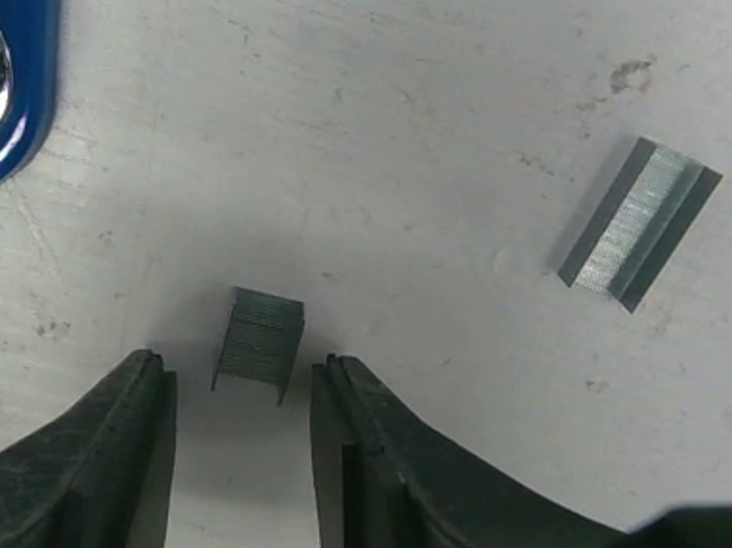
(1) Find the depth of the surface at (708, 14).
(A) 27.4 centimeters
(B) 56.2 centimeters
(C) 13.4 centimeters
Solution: C
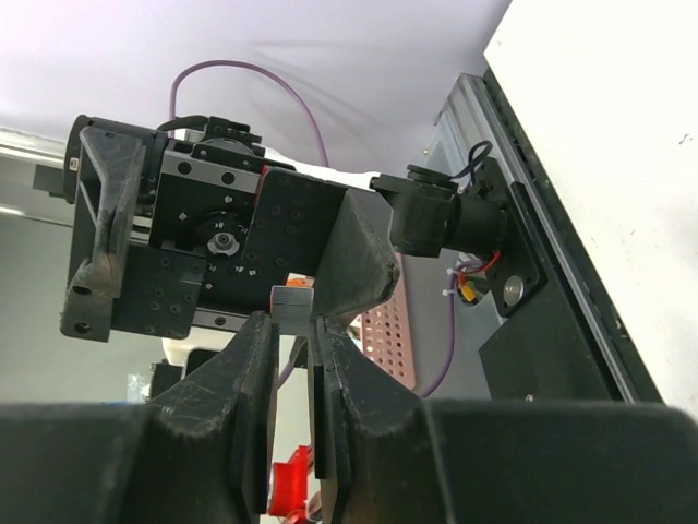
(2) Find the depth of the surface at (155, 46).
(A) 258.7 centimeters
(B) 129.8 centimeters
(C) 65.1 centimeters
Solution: C
